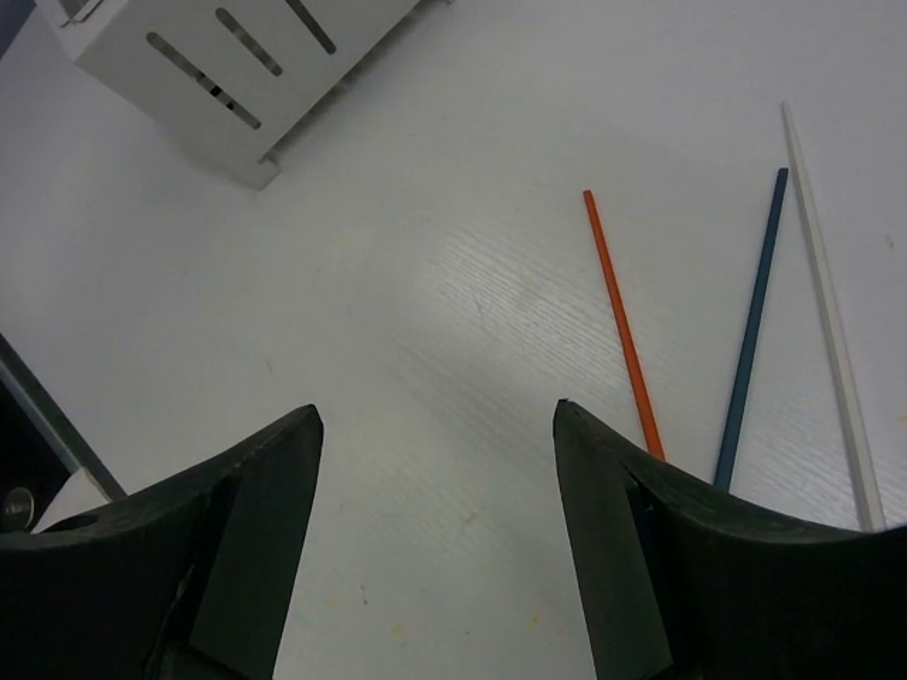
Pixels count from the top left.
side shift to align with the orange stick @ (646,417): right by 9.2 centimetres
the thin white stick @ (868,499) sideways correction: right by 16.8 centimetres
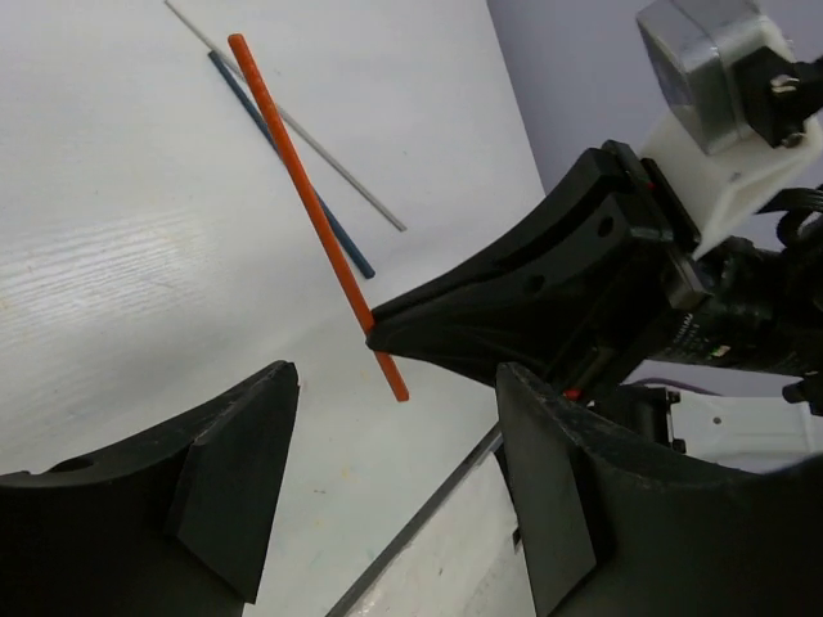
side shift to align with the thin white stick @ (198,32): left by 13.0 centimetres
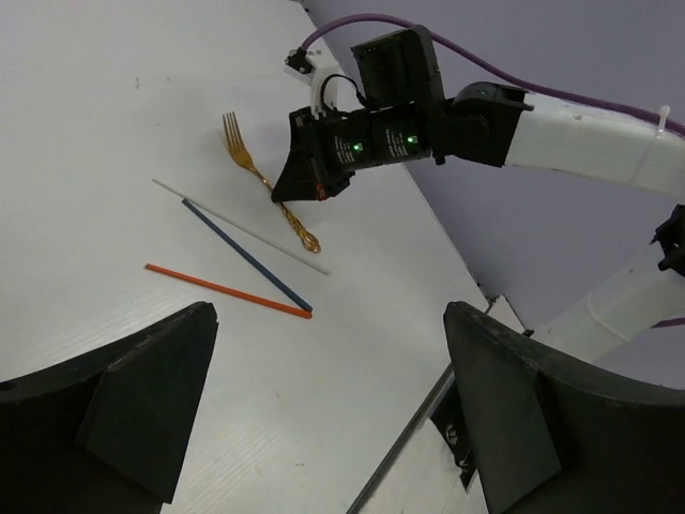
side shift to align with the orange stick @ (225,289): left by 11.5 centimetres
